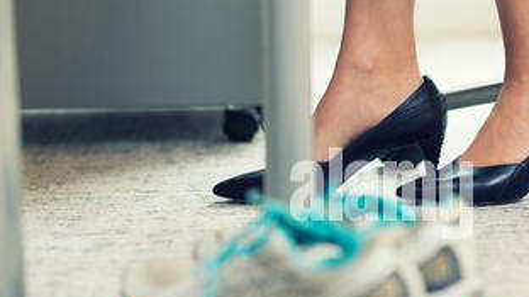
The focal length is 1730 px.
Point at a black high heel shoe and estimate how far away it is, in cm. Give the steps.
Pixel: (373, 143)
Edge pixels: (219, 196), (446, 116)
Apparent size = √((446 - 219)² + (196 - 116)²) = 241 px
Physical size ≈ 26.1 cm
Distance from the camera = focal length · physical size / apparent size = 1730 · 26.1 / 241 = 187.4 cm
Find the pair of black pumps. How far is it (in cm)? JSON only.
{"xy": [428, 138], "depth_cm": 189.4}
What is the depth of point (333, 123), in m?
1.83
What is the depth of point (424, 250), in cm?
136.8
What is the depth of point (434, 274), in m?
1.37
